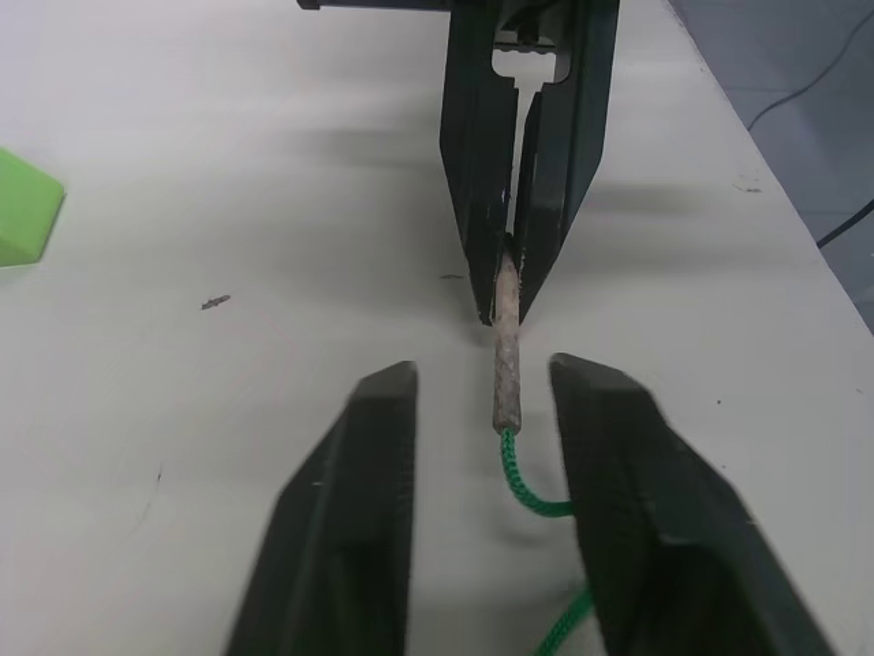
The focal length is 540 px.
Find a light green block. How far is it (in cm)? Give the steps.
Position in the image: (32, 194)
Opposite edges: (32, 167), (32, 263)
Size in the image = 263 − 167 = 96 px
Real size ≈ 2.8 cm
Depth = focal length × real size ÷ size in the image = 540 × 2.8 ÷ 96 = 15.8 cm
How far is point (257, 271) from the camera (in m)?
0.142
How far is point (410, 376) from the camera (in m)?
0.088
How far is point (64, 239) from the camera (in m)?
0.154
